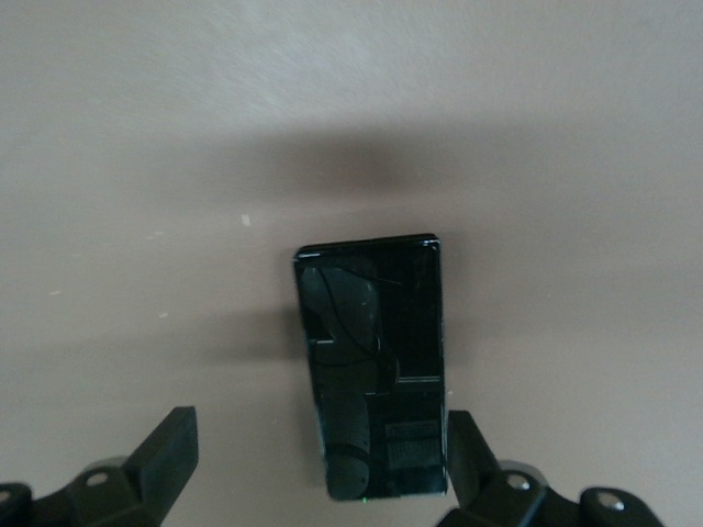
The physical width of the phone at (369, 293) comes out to 3 inches.
